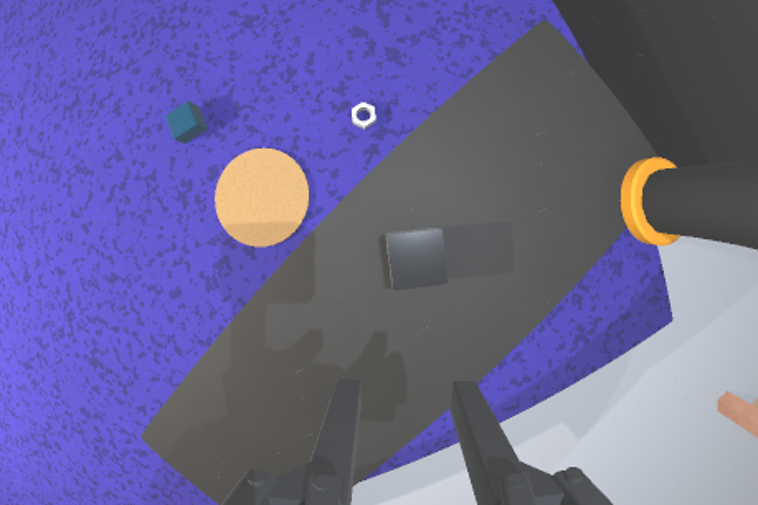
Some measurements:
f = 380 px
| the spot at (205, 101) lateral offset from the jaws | Left by 7 inches |
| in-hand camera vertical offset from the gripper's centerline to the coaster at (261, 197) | Up by 3 inches |
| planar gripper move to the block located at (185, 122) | Left by 7 inches, then up by 6 inches |
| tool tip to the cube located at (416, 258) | 7 inches |
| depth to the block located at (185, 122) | 11 inches |
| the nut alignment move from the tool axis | Left by 1 inch, then up by 6 inches |
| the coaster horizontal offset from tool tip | Left by 4 inches |
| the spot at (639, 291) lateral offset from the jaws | Right by 10 inches |
